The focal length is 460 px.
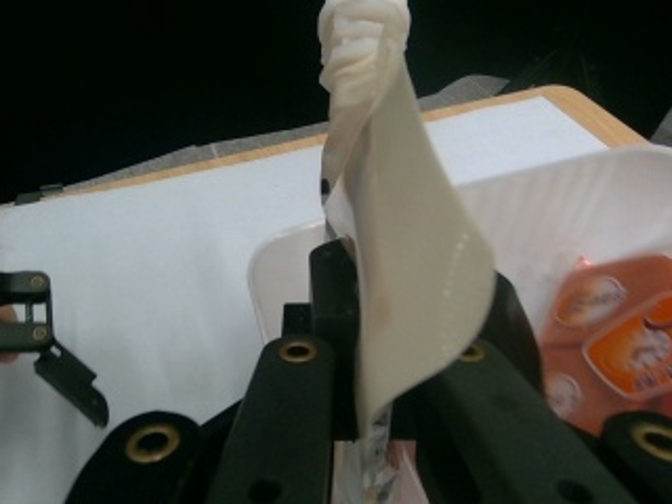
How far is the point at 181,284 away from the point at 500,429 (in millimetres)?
276

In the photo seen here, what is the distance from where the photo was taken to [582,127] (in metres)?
0.447

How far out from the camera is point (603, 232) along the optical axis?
11.27 inches

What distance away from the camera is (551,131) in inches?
16.43

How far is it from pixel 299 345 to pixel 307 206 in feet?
0.933

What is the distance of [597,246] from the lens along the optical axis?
295mm

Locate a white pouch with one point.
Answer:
(400, 253)

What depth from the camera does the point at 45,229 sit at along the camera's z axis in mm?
337

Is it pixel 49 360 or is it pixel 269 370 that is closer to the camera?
pixel 269 370

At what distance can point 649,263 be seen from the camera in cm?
23.5

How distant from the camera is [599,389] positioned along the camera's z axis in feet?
0.638

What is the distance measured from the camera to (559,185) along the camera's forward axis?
0.820ft

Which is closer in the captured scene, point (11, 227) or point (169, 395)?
point (169, 395)

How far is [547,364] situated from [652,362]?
49 mm

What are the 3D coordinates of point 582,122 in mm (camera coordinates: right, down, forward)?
(239, -125, 453)

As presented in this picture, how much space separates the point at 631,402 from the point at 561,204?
0.391ft

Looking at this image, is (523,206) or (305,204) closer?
(523,206)

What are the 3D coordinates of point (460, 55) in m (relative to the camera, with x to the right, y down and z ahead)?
(0.369, -0.583, 1.369)
